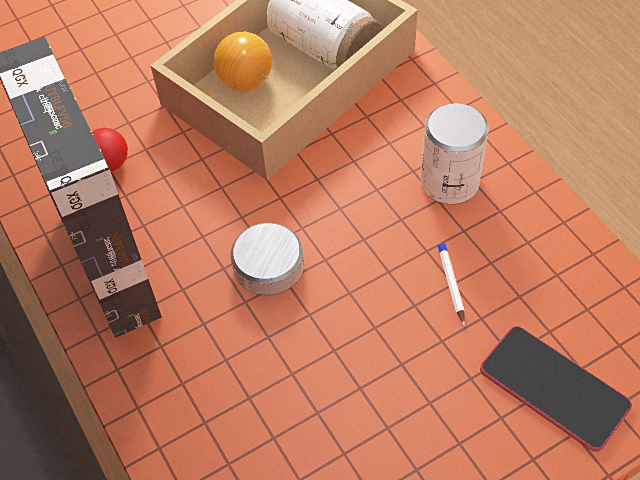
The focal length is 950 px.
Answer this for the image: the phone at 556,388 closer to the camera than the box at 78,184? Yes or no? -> no
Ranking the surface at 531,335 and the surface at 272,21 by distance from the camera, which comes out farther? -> surface at 272,21
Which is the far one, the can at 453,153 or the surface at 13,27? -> surface at 13,27
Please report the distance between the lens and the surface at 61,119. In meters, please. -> 0.903
